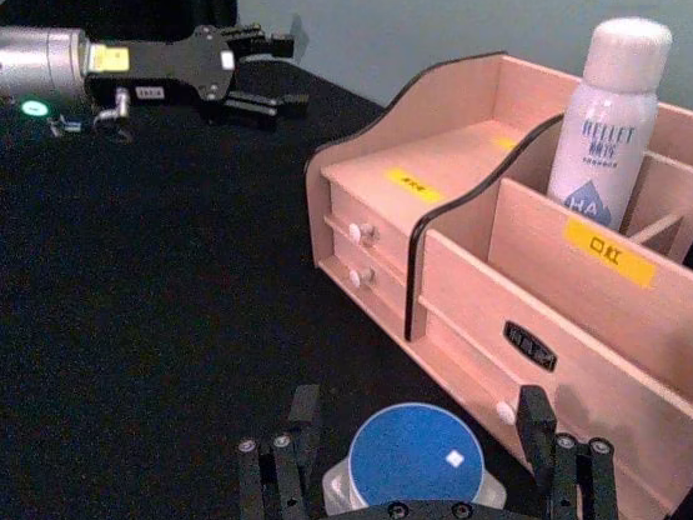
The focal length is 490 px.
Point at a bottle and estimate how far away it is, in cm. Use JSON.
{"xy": [608, 120], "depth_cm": 23.6}
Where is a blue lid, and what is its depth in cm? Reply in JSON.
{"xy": [415, 451], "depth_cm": 19.7}
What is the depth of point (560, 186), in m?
0.270
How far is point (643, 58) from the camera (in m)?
0.221
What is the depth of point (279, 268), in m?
0.382
